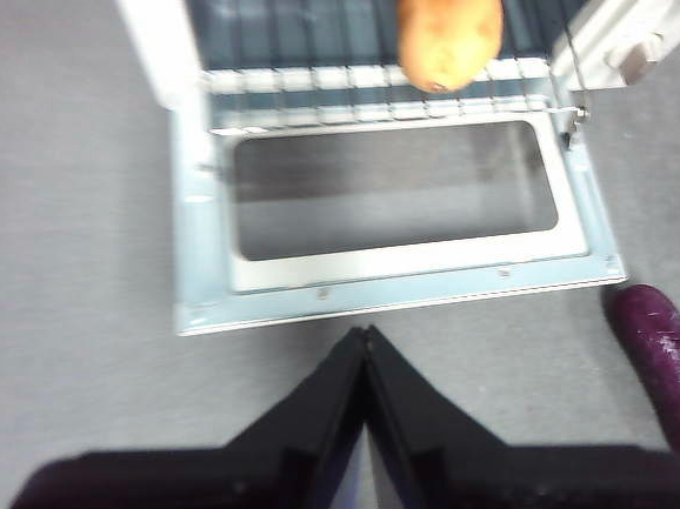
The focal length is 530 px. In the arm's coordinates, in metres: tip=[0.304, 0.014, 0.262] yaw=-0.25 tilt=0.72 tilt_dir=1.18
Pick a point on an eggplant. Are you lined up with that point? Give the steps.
Eggplant: pixel (651, 329)
Going straight down, the gripper lands at: (323, 409)
Offset right in the image ≈ 0.222 m
Offset up in the image ≈ 0.049 m
Image right, in the arm's axes = (cos(yaw), sin(yaw)) = (cos(-0.25), sin(-0.25)) = (0.969, -0.247)
Image up, in the arm's axes = (-sin(yaw), cos(yaw)) = (0.247, 0.969)
Move = offset right × image right + offset up × image up = 0.222 × (0.969, -0.247) + 0.049 × (0.247, 0.969) = (0.227, -0.007) m
Target = tip + move = (0.304, 0.014) + (0.227, -0.007) = (0.531, 0.007) m
Distance to move = √(0.227² + (-0.007)²) = 0.227 m
Lined up (within 0.02 m)? 0.227 ≥ 0.02, so no
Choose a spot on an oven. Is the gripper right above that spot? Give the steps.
Oven: pixel (339, 191)
Going straight down, the gripper lands at: (323, 409)
Offset right in the image ≈ 0.010 m
Offset up in the image ≈ 0.157 m
Image right, in the arm's axes = (cos(yaw), sin(yaw)) = (cos(-0.25), sin(-0.25)) = (0.969, -0.247)
Image up, in the arm's axes = (-sin(yaw), cos(yaw)) = (0.247, 0.969)
Move = offset right × image right + offset up × image up = 0.010 × (0.969, -0.247) + 0.157 × (0.247, 0.969) = (0.048, 0.150) m
Target = tip + move = (0.304, 0.014) + (0.048, 0.150) = (0.352, 0.164) m
Distance to move = √(0.048² + 0.150²) = 0.157 m
Lined up (within 0.02 m)? 0.157 ≥ 0.02, so no
